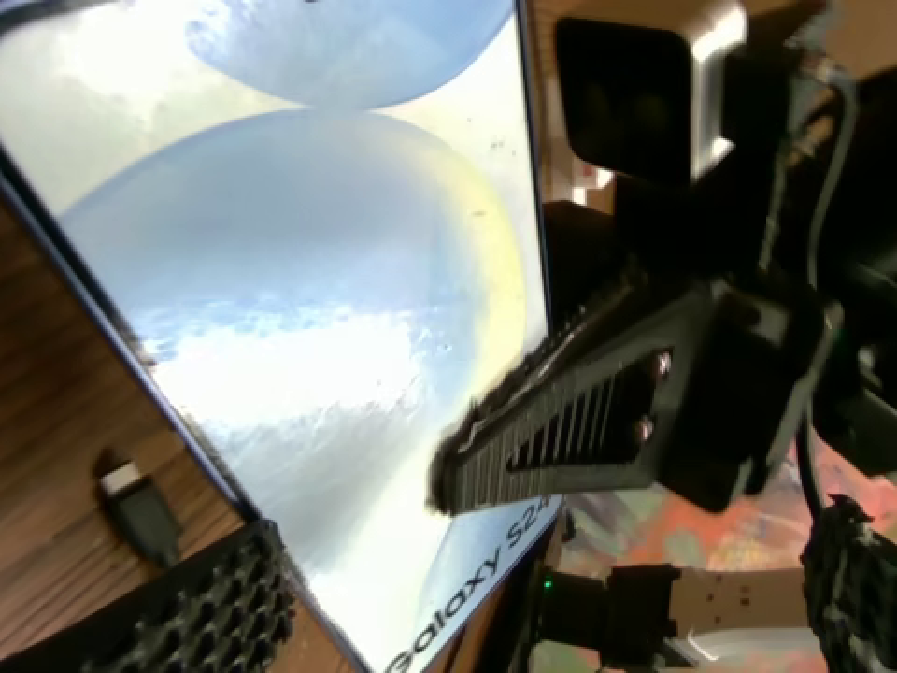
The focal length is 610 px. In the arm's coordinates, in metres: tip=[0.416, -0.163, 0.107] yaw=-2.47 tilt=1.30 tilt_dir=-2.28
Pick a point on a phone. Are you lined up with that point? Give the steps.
Phone: at (255, 157)
Going straight down, the gripper lands at: (329, 516)
Offset right in the picture ≈ -0.015 m
Offset up in the picture ≈ 0.059 m
Picture right, in the arm's axes = (cos(yaw), sin(yaw)) = (cos(-2.47), sin(-2.47)) = (-0.783, -0.622)
Picture up, in the arm's axes = (-sin(yaw), cos(yaw)) = (0.622, -0.783)
Move = offset right × picture right + offset up × picture up = -0.015 × (-0.783, -0.622) + 0.059 × (0.622, -0.783) = (0.048, -0.037) m
Target = tip + move = (0.416, -0.163) + (0.048, -0.037) = (0.464, -0.200) m
Length of the move = √(0.048² + (-0.037)²) = 0.061 m
Lined up (within 0.02 m)? 0.061 ≥ 0.02, so no
